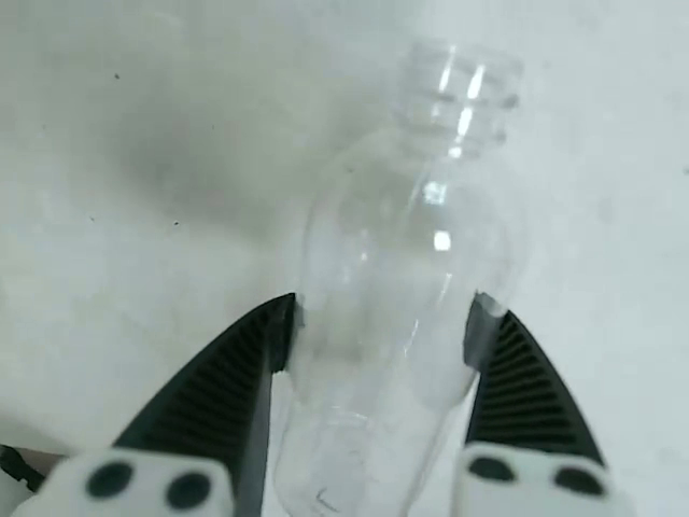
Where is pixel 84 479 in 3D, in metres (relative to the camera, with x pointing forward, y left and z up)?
(0.069, 0.038, -0.031)

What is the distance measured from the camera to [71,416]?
192mm

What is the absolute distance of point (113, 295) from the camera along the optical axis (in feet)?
0.522

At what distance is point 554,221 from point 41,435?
0.214 metres

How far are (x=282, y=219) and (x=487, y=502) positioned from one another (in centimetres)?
9.1

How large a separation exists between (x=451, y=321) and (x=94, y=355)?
12.8cm

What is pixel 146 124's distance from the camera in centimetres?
12.9

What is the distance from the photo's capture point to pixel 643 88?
0.109 metres

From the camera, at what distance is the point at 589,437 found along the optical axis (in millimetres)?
85

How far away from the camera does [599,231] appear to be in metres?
0.127

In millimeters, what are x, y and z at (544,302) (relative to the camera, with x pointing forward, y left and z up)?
(139, -55, -12)

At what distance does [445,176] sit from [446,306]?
35 mm

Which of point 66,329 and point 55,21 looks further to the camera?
point 66,329

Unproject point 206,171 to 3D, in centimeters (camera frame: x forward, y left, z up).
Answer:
(13.3, 4.0, 2.4)

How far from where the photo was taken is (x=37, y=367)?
0.181 m

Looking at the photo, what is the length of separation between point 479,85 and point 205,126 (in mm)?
70

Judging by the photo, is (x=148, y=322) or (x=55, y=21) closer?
(x=55, y=21)

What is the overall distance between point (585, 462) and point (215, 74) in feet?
0.374

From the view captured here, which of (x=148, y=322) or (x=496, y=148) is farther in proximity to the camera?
(x=148, y=322)

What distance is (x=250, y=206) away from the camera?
13.7 cm

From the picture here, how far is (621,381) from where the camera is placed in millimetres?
149
